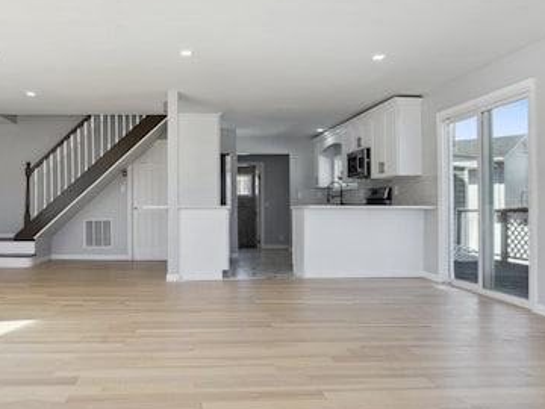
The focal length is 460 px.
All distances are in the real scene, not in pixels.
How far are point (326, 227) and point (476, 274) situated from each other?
1.83m

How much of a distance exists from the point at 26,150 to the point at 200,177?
3.47 meters

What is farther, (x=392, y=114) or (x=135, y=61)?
(x=392, y=114)

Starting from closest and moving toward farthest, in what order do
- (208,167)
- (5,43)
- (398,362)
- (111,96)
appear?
(398,362), (5,43), (111,96), (208,167)

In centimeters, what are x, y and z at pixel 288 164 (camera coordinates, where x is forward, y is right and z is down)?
(1206, 33, -103)

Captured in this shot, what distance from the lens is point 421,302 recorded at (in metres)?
5.01

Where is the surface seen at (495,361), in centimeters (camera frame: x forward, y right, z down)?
(317, 135, 98)

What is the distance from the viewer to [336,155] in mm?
9493

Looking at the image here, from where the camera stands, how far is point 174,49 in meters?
4.37

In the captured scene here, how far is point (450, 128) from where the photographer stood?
6.30 m

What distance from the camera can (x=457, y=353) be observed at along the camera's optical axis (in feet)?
10.8

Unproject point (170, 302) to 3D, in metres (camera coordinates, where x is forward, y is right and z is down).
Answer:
(4.60, -1.06, 1.00)

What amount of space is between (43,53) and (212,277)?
345 cm

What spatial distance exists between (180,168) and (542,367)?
5461mm

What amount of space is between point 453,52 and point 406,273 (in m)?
3.09

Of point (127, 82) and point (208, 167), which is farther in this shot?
point (208, 167)

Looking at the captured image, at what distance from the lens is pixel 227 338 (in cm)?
339

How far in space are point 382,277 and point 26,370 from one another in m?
5.03

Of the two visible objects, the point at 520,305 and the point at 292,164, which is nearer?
the point at 520,305

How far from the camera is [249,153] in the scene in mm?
11935

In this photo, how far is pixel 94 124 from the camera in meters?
8.05

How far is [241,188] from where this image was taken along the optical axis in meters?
12.3

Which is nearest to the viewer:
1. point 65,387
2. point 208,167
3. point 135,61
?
point 65,387
